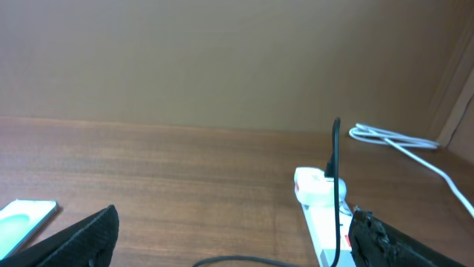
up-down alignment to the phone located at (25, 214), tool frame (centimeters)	down 17
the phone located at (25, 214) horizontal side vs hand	left
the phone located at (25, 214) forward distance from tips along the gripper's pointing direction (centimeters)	17
